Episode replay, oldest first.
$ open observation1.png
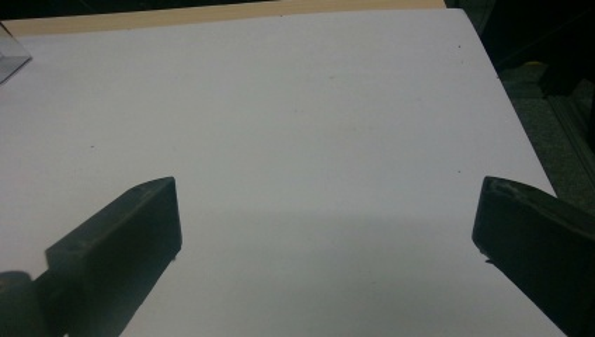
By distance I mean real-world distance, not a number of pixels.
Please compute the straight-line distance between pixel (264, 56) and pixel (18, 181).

9.3 inches

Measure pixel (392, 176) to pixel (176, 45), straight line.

11.2 inches

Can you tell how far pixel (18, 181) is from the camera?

9.5 inches

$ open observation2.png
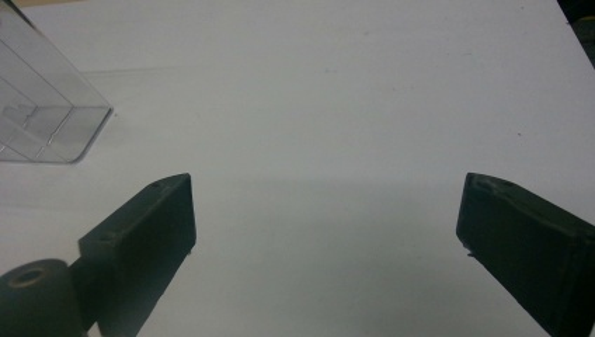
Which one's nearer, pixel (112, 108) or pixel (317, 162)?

pixel (317, 162)

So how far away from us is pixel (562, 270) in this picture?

2.5 inches

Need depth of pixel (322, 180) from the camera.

7.1 inches

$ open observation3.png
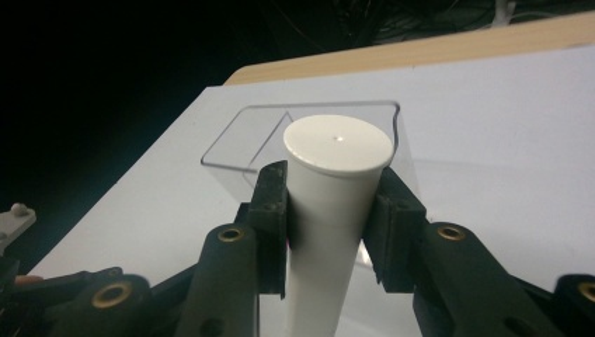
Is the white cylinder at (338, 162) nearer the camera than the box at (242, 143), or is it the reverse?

the white cylinder

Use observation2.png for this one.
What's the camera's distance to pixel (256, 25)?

11.1 inches

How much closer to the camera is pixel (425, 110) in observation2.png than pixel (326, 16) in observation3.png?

45.6 inches

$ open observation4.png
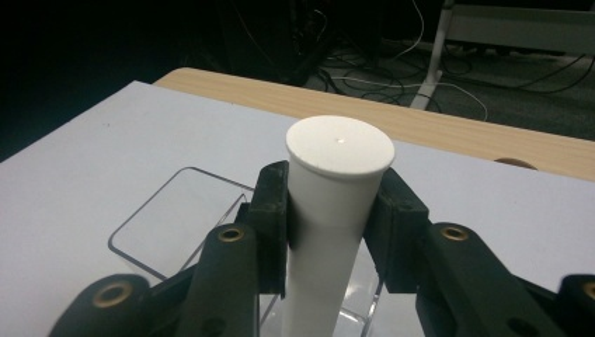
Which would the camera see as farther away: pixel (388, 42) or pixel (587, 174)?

pixel (388, 42)

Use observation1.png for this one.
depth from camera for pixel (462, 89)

9.8 inches

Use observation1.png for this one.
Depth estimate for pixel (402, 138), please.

8.8 inches

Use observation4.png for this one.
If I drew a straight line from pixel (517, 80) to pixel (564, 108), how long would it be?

10.2 inches

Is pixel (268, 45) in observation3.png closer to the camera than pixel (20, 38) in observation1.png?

no

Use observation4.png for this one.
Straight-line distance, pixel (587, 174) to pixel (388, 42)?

69.1 inches

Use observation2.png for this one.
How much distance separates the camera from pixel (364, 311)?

5.5 inches

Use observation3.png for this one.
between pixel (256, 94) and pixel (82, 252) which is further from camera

pixel (256, 94)

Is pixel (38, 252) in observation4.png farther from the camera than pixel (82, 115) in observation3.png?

no

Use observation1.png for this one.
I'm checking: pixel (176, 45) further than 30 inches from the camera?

no

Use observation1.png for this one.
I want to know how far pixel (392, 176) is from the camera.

8.1 inches

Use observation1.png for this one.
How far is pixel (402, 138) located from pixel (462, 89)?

3.0 inches

